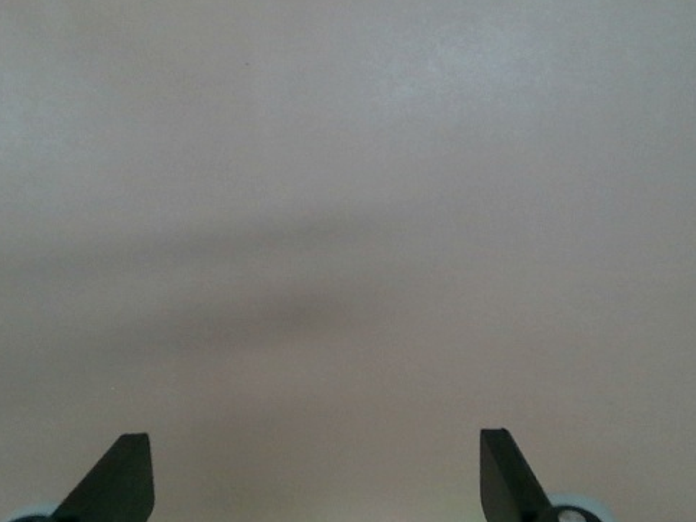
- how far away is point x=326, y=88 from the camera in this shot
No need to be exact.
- 61 centimeters
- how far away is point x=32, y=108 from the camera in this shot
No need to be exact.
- 64 centimeters
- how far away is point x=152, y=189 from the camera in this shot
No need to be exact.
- 65 centimeters
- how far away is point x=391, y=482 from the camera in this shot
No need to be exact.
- 71 centimeters
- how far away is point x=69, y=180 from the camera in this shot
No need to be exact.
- 65 centimeters
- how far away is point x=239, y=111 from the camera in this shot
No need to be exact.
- 62 centimeters
